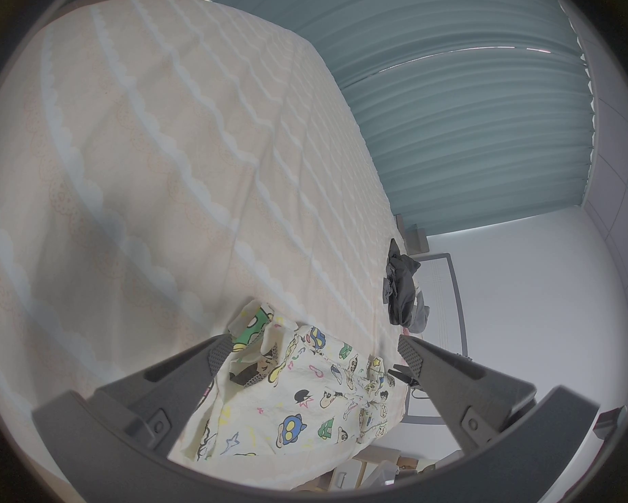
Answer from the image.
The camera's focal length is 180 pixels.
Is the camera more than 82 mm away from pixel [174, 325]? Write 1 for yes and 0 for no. 1
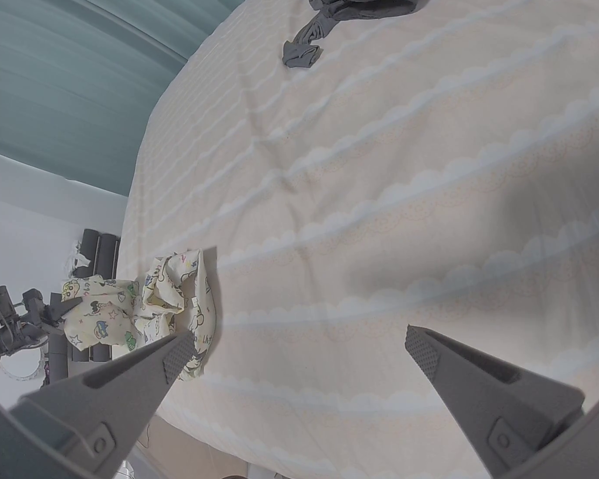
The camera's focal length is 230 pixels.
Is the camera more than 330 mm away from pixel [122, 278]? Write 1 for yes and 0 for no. 1
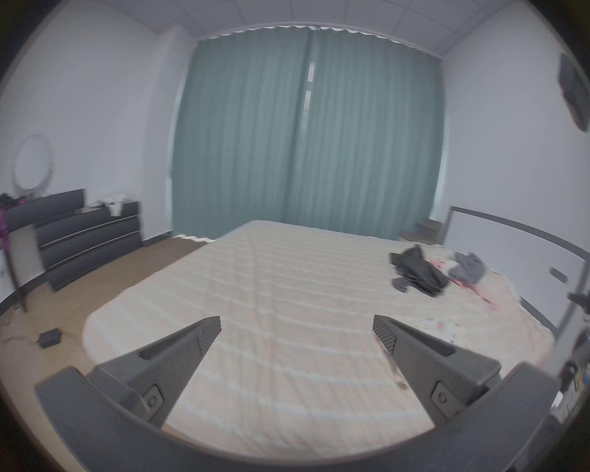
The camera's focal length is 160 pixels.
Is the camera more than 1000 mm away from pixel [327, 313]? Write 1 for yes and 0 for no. 0
